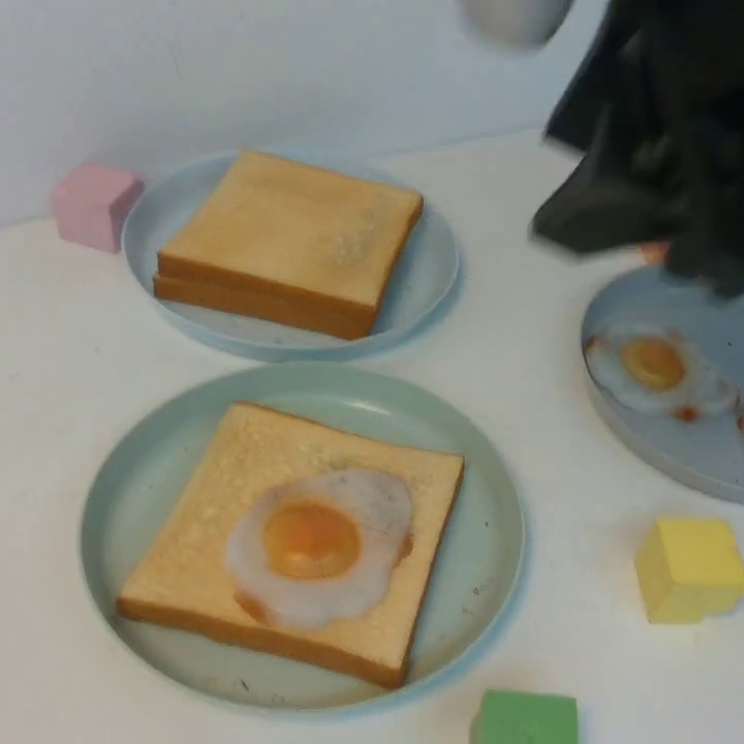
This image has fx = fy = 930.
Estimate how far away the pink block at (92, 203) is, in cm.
52.2
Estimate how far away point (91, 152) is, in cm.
53.2
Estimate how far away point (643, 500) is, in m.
0.46
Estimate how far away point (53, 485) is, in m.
0.41
